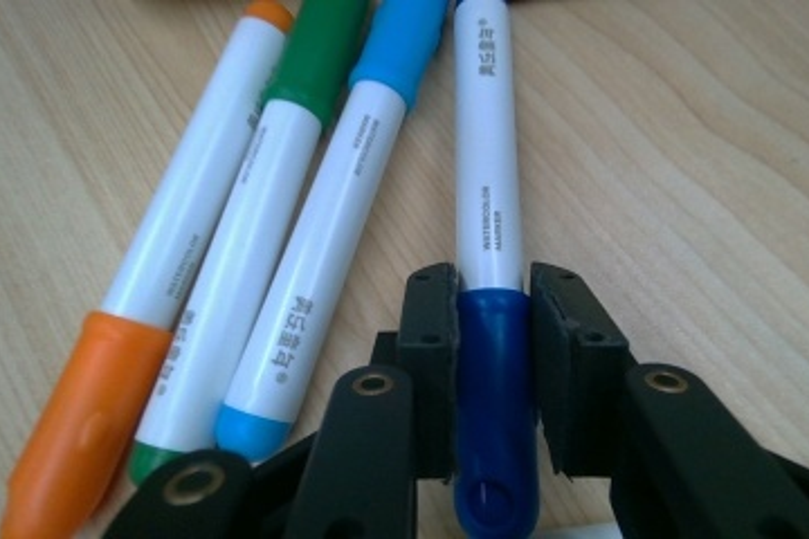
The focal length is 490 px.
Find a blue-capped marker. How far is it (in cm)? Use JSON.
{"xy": [270, 378], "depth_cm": 10.0}
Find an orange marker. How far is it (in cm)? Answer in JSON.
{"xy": [59, 481], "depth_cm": 9.4}
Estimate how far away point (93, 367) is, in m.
0.10
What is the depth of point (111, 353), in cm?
10.0
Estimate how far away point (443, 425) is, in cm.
7.0
